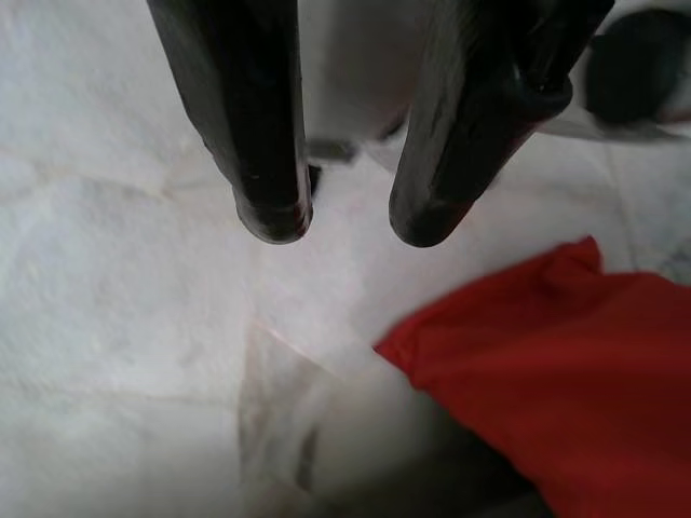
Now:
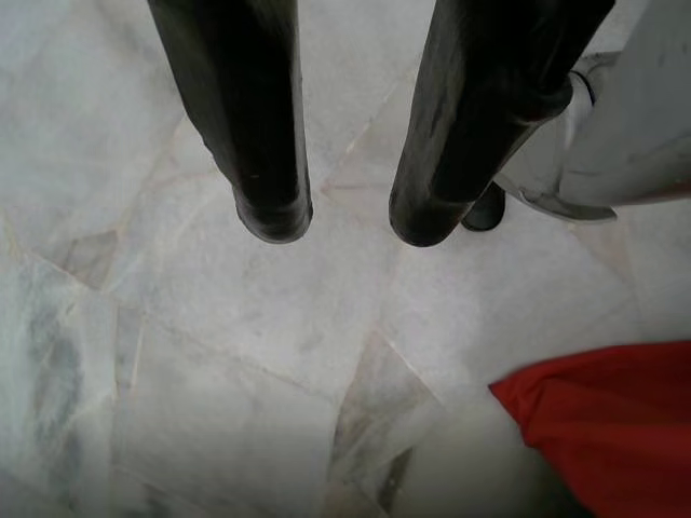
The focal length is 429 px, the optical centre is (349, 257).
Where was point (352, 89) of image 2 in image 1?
[172, 82]
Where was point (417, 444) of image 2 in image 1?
[321, 418]
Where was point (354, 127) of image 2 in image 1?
[184, 123]
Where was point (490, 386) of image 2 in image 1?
[374, 347]
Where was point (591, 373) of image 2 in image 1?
[453, 311]
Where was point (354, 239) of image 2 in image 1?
[211, 238]
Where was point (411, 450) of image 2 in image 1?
[318, 426]
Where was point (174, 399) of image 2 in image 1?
[46, 461]
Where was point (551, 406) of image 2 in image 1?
[426, 349]
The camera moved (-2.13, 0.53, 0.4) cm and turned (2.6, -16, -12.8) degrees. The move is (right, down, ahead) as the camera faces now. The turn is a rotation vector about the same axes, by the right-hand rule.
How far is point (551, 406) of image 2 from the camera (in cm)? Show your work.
Match in image 1: (426, 349)
Lens distortion: small
Without the rotation = (426, 349) rotated by (-2.6, 16, 12.8) degrees = (532, 409)
Disparity in x = 532 - 551 = -19 px
Pixels from centre = 532 - 349 = 183 px
Depth = (focal length · move right - pixels from centre · move ahead) / disparity = (429 · (-2.13) - 183 · 0.4) / (-19) = (-913.77 - 73.2) / (-19) = -986.97 / (-19) = 51.9 cm
